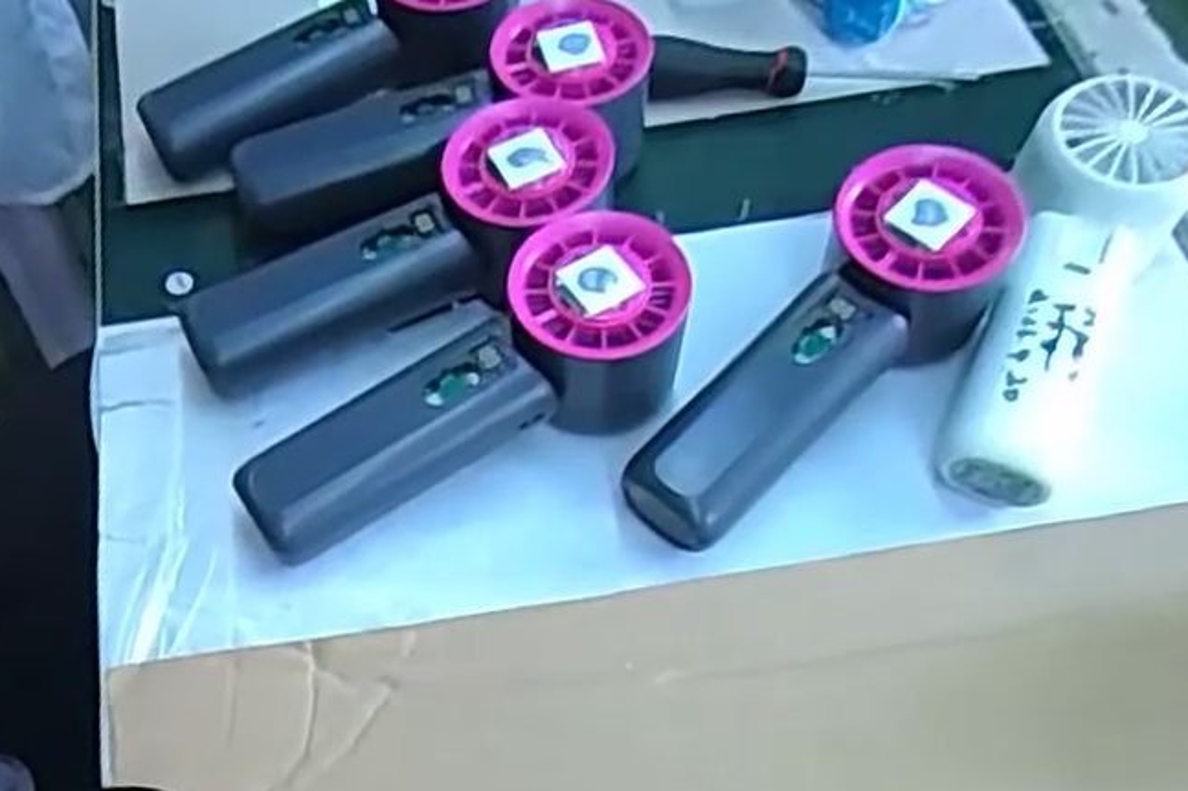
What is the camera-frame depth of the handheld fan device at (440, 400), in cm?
40.5
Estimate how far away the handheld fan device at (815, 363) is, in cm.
40.9
